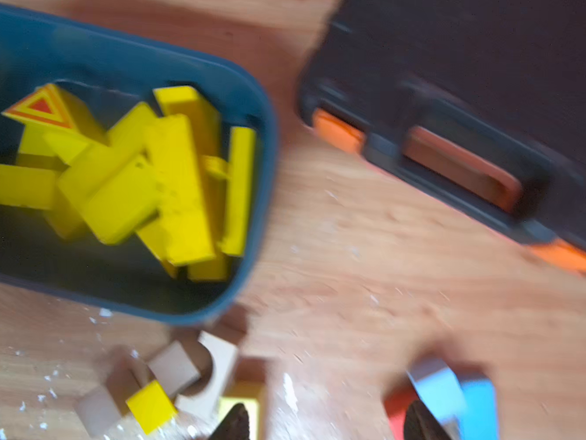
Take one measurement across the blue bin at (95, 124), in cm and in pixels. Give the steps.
Physical span ≈ 16.8 cm
Edges: (53, 294), (118, 32)
Span in the image = √((118 − 53)² + (294 − 32)²) = 270 px
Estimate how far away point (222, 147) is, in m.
0.253
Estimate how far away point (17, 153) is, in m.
0.251
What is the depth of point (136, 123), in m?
0.227
